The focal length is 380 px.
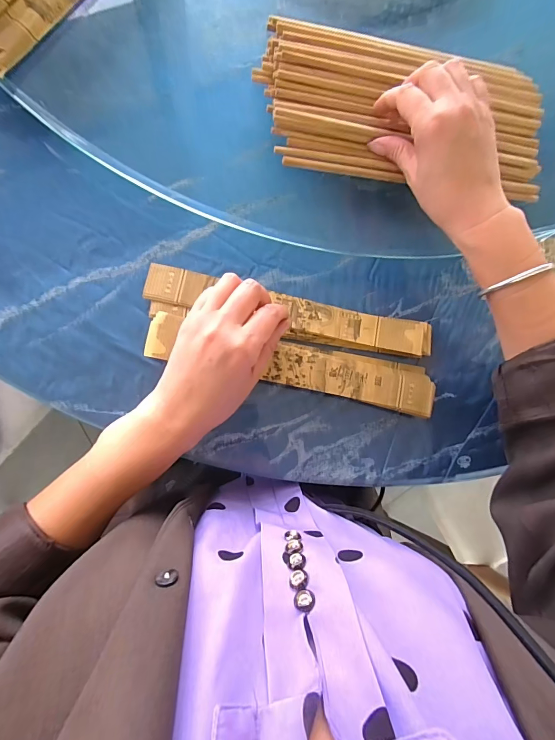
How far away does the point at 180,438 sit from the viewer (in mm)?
293

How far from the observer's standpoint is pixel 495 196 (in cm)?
29.1

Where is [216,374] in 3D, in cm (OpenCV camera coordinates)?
(-4.5, 0.3, 27.2)

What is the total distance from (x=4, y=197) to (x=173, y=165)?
151 mm

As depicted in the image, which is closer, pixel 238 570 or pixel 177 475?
pixel 238 570

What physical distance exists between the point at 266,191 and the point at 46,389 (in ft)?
0.902

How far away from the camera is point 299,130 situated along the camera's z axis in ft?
1.112

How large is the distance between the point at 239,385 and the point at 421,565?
0.169 meters

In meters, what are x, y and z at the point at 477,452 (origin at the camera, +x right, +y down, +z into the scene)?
(0.199, 0.082, 0.375)

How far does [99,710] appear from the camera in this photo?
0.508ft

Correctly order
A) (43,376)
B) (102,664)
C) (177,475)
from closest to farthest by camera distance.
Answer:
(102,664) → (43,376) → (177,475)

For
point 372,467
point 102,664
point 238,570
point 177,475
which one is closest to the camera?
point 102,664

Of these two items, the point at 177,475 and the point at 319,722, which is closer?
the point at 319,722

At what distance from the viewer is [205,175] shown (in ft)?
1.194

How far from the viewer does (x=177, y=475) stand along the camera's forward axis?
18.31 inches

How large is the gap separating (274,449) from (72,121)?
337mm

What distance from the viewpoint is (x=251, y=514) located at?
1.029 ft

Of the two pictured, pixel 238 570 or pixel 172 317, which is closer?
pixel 238 570

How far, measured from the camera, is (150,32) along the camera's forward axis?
1.124 feet

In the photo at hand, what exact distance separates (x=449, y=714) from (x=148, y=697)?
0.129 m

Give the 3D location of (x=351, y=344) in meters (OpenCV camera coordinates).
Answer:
(0.071, -0.024, 0.362)

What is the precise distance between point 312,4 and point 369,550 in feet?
1.632

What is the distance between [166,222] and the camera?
35.5 cm
